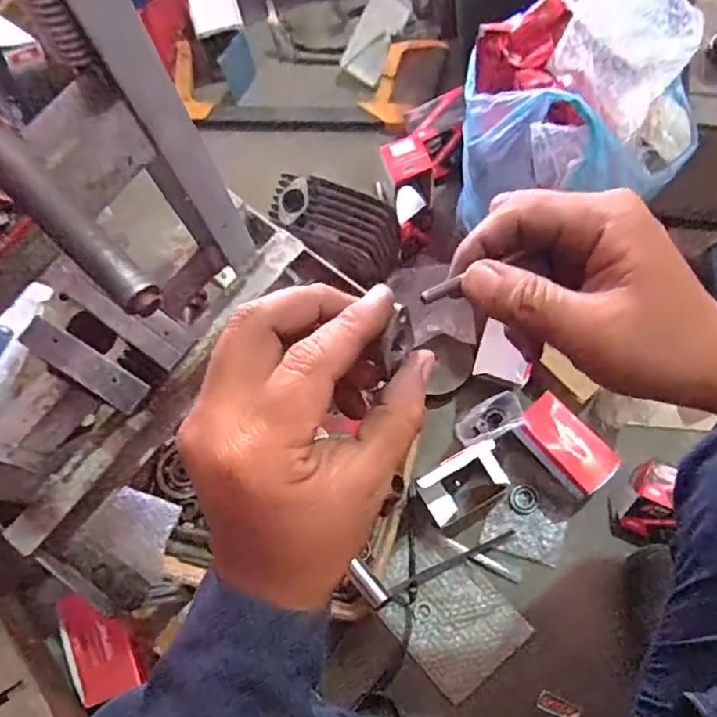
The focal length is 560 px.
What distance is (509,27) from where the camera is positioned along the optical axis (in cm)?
59.3

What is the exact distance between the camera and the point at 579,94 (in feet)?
1.708

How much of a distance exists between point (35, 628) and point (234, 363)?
2.025 feet

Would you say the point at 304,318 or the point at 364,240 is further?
the point at 364,240

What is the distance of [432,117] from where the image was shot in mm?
851

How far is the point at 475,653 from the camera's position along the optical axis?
63.0 cm

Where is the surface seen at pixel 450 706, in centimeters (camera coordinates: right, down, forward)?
(11.1, 42.1, 60.6)

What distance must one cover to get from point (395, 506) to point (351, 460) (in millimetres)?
473

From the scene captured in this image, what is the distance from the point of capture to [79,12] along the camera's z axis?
368 millimetres

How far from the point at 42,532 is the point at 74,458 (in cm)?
7.5

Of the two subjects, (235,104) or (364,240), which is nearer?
(364,240)

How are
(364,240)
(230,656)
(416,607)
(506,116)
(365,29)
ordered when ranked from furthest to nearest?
(365,29), (364,240), (416,607), (506,116), (230,656)

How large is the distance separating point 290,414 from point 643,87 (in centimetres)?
52.6

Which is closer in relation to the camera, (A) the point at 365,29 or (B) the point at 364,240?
(B) the point at 364,240

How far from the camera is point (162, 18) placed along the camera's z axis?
967 millimetres

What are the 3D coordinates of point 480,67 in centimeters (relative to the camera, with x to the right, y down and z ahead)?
(12.8, -28.1, 61.9)

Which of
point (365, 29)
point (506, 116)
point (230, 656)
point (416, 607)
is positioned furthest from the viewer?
point (365, 29)

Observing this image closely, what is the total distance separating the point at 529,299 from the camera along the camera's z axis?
23.6 centimetres

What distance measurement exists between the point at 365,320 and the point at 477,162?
0.450 metres

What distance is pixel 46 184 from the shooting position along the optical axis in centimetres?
28.9

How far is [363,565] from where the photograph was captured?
2.079 ft

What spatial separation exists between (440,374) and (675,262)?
50.0 cm

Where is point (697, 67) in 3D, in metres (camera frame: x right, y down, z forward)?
(0.391, -0.321, 0.676)
